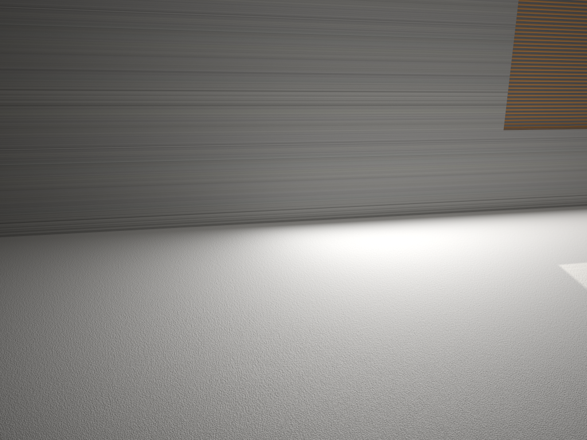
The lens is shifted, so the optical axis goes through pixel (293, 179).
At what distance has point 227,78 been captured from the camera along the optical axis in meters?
3.44

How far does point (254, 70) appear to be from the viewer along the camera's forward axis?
11.4 ft

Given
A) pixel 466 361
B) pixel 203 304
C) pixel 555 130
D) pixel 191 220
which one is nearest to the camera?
pixel 466 361

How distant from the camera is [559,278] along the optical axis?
2.88m

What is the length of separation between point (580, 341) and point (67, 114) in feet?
10.3

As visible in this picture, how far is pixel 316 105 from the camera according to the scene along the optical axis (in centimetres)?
362

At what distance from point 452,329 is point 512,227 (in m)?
1.74

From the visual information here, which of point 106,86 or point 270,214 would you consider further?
point 270,214

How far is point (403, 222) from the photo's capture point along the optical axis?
12.5 ft

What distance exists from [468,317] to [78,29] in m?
2.80

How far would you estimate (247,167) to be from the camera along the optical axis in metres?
3.62

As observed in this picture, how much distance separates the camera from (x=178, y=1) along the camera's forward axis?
128 inches

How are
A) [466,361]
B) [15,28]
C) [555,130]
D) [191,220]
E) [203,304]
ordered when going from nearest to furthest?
[466,361]
[203,304]
[15,28]
[191,220]
[555,130]

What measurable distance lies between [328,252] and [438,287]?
2.43 feet

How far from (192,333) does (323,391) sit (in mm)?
671

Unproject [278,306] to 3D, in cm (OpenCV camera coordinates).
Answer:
(-7, 62, 249)

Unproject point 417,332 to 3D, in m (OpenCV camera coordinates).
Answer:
(0.55, 0.69, 2.28)

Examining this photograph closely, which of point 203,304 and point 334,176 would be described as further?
point 334,176

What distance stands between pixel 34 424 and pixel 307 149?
8.05ft

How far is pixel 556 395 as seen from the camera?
6.12 feet

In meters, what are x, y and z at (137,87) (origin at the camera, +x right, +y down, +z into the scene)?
(-1.02, -0.60, 3.32)

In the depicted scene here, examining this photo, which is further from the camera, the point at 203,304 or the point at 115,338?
the point at 203,304

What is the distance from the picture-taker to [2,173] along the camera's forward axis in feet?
10.7
